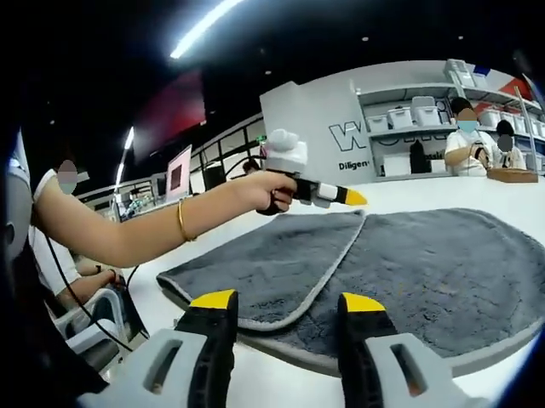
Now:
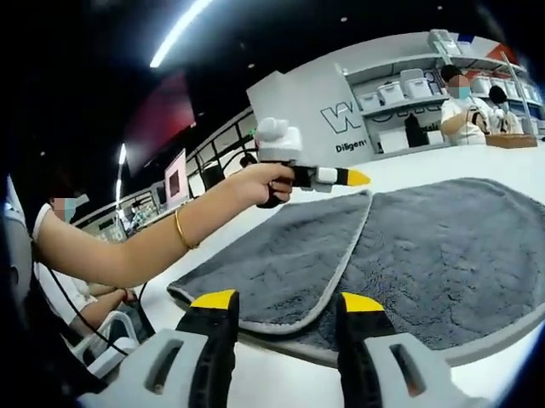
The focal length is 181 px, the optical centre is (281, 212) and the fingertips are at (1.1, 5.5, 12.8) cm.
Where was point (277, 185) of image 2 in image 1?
[279, 195]
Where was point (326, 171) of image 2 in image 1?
[327, 187]
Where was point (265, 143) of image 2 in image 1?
[274, 152]
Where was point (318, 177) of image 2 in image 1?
[319, 192]
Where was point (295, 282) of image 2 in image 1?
[280, 286]
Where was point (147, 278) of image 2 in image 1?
[141, 261]
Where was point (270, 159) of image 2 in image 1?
[277, 169]
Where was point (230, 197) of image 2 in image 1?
[233, 199]
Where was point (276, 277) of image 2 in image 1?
[263, 279]
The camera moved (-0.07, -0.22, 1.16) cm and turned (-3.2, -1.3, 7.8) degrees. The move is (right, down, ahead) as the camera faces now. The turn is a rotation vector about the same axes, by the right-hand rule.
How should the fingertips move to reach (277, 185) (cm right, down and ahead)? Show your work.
In image 1: (279, 195)
Lens distortion: small
Corrected for the turn = (279, 195) rotated by (3.2, 1.3, -7.8) degrees = (280, 185)
Shift in x = 280 - 277 = 3 px, too small to triangulate
Estimated depth ≈ 28.7 cm
Right of the camera ≈ -0.8 cm
Down from the camera ≈ -4.3 cm
From the fingertips = (right, down, depth) - fingertips = (-0.8, -4.3, 28.7) - (1.1, 5.5, 12.8) = (-1.9, -9.8, 15.9) cm
If I closed now, would that point be between the fingertips? no
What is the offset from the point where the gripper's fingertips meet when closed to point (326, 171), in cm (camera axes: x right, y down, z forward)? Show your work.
In image 1: (327, 187)
Lens distortion: small
Corrected for the turn = (327, 187) rotated by (3.2, 1.3, -7.8) degrees = (327, 170)
Shift in x = 327 - 326 = 1 px, too small to triangulate
Estimated depth ≈ 27.0 cm
Right of the camera ≈ 7.0 cm
Down from the camera ≈ -6.5 cm
From the fingertips = (right, down, depth) - fingertips = (7.0, -6.5, 27.0) - (1.1, 5.5, 12.8) = (5.9, -12.0, 14.2) cm
If I closed now, would that point be between the fingertips? no
